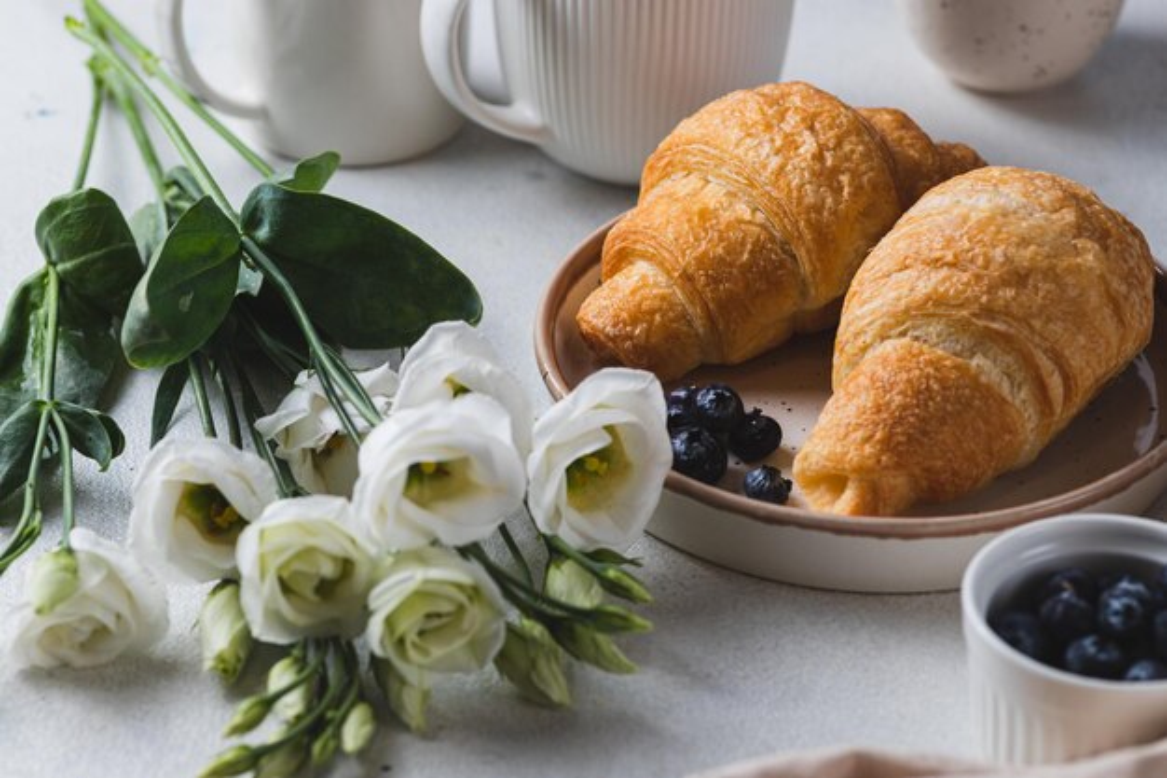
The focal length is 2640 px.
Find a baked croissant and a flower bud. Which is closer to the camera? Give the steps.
Baked croissant: at (755, 224), depth: about 91.9 cm
Flower bud: at (224, 633), depth: about 78.8 cm
Comparison: 78.8 < 91.9
Closer: flower bud
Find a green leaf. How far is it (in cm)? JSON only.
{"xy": [356, 267], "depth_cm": 90.0}
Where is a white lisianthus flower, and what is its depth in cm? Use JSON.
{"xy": [601, 459], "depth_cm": 80.1}
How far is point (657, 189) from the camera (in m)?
0.95
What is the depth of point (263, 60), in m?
1.06
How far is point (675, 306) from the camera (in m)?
0.92
